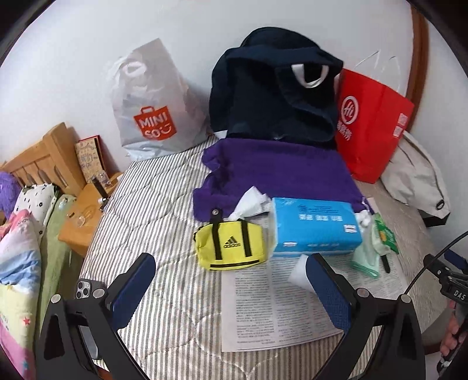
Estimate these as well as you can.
Exceeds 9in in width: the yellow pouch near [225, 245]?
A. No
B. Yes
A.
Hey, which is nearer the camera, the yellow pouch near [225, 245] or the red bag near [361, 145]?
A. the red bag
B. the yellow pouch
B.
